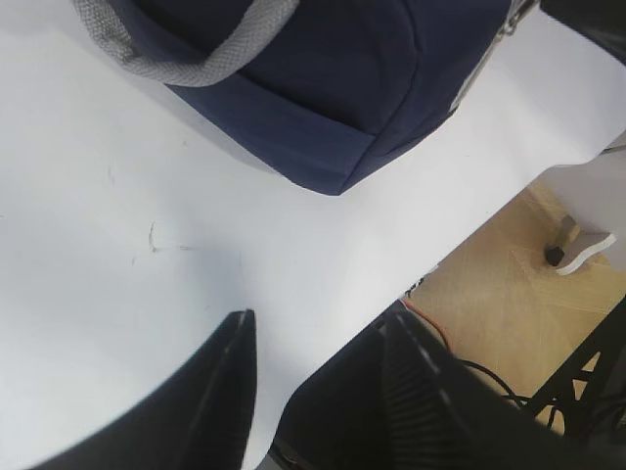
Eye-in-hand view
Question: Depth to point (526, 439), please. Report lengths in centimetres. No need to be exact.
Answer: Looks like 7 cm.

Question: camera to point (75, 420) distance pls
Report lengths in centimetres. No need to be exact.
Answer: Its depth is about 32 cm.

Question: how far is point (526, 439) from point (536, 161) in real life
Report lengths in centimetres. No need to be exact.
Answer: About 45 cm apart.

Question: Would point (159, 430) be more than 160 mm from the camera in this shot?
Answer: no

